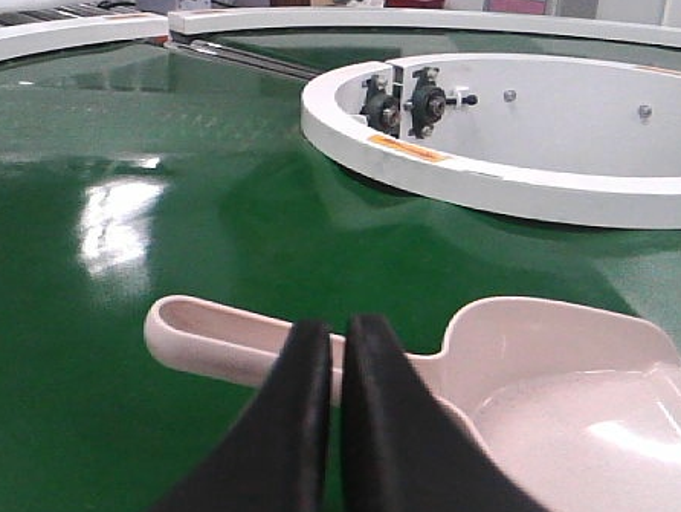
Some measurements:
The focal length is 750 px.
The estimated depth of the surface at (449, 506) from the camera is 7.7 cm.
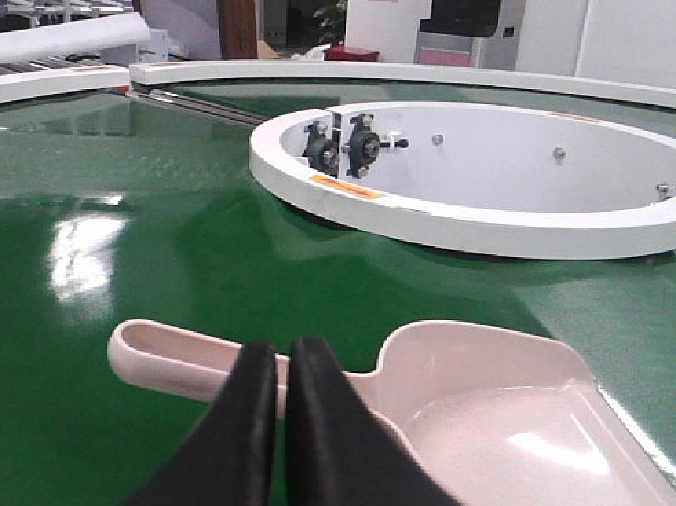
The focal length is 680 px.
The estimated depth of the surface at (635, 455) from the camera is 39.6 cm.
